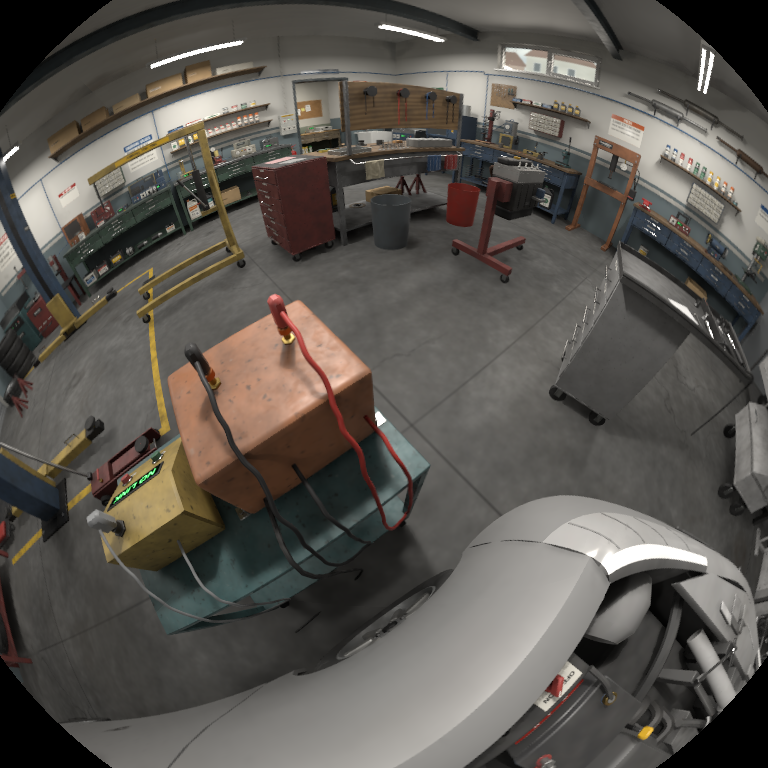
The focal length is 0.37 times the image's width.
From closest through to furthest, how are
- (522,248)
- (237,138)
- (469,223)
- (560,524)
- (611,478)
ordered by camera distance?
(560,524), (611,478), (522,248), (469,223), (237,138)

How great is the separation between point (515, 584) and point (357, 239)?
2861 millimetres

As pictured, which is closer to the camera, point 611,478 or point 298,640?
point 298,640

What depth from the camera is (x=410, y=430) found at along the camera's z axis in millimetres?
1347

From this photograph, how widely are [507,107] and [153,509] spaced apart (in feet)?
19.055

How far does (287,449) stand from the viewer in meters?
0.384

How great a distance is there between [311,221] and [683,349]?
3830 mm

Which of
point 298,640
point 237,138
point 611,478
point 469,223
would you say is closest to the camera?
point 298,640

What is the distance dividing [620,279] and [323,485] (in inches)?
45.48

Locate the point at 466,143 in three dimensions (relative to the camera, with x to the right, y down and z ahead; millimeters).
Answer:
(1333, -3886, 3285)

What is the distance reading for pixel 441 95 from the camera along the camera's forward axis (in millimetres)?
1695

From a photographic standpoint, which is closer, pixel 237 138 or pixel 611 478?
pixel 611 478

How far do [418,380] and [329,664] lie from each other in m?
1.330

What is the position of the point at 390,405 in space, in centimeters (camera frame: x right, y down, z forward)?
(3.3, 10.9, 143.2)

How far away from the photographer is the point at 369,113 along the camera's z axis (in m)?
1.573

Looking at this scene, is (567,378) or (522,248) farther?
(522,248)

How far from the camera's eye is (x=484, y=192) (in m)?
3.816

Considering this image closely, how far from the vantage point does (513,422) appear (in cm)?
135.5

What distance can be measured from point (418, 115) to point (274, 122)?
3440mm

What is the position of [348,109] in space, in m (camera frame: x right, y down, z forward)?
(-0.273, -2.114, 1.443)

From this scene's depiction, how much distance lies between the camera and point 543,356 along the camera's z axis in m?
1.621

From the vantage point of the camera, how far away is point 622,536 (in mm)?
283

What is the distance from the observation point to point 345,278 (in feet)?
6.949
